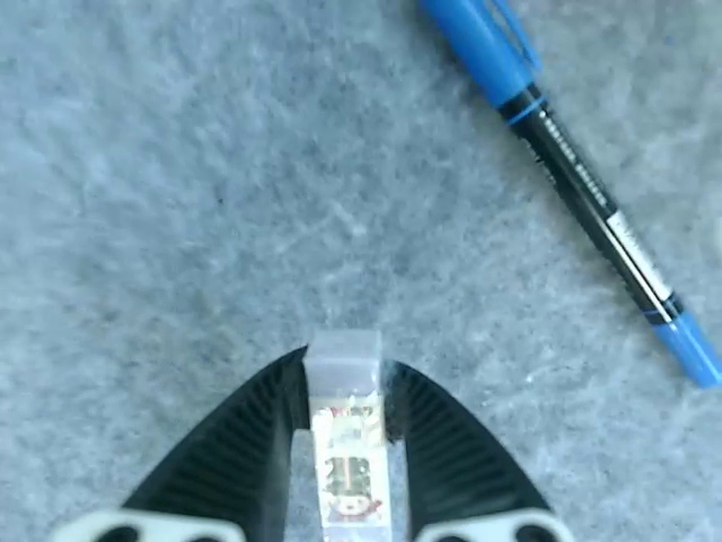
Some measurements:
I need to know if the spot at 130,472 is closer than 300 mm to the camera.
yes
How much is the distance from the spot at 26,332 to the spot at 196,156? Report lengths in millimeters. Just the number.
70
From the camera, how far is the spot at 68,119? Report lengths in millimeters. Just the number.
135
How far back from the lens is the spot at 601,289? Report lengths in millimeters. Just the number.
147
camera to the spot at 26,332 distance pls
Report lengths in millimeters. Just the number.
144
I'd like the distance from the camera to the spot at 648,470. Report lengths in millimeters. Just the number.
156
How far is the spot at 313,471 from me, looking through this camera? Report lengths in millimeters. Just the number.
155
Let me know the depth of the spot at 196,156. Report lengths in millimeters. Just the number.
138
